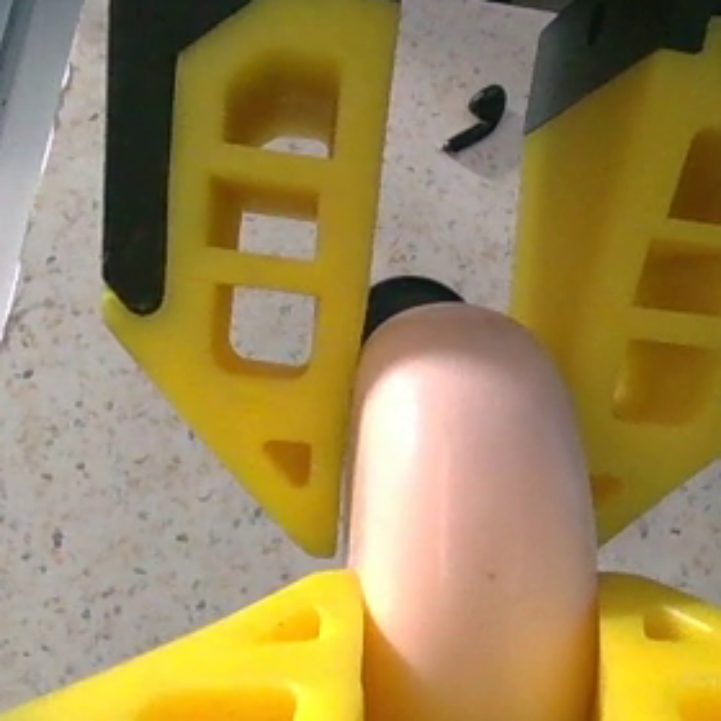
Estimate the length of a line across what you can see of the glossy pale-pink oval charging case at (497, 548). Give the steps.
True size ~ 2.1 cm
Edges: (346, 548), (596, 548)
Apparent size = 596 - 346 = 250 px
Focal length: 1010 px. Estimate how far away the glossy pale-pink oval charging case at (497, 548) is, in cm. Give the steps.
Depth = focal length * true size / apparent size = 1010 * 2.1 / 250 = 8.5 cm
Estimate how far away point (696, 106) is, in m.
0.097
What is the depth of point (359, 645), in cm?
7.6
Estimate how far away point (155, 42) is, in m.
0.090
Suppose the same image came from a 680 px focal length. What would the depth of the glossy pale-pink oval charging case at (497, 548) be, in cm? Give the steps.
Depth = focal length * true size / apparent size = 680 * 2.1 / 250 = 5.7 cm
